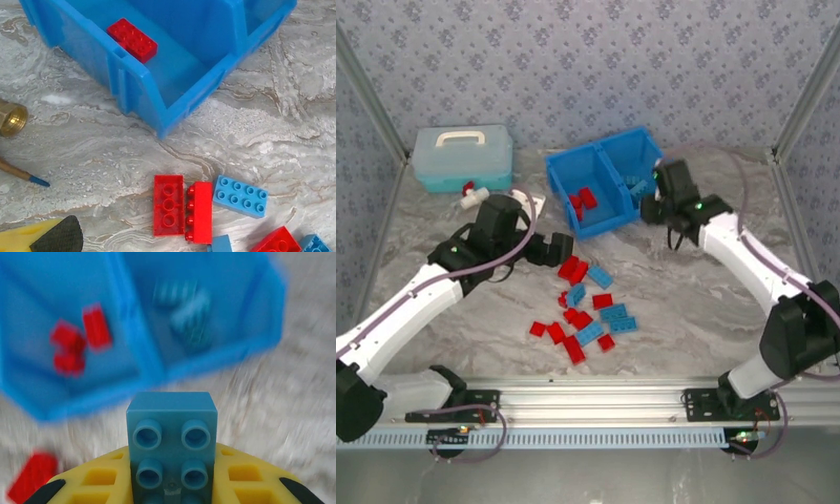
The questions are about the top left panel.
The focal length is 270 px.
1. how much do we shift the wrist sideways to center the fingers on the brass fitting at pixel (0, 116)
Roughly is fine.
21 cm left
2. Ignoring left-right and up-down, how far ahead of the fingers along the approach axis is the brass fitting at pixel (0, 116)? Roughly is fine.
18 cm
